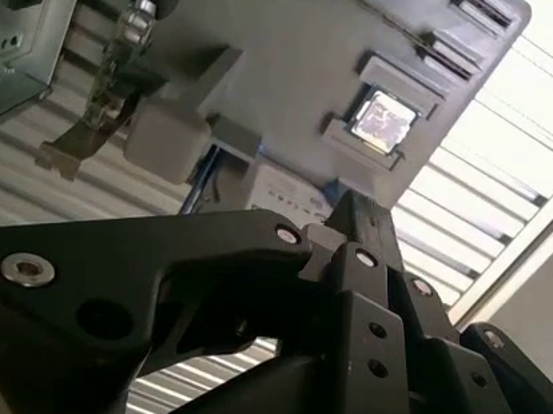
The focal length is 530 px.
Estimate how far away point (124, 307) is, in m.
0.073
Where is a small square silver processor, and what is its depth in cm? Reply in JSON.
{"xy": [385, 119], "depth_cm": 34.0}
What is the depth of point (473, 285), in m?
0.434
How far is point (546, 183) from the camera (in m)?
0.385
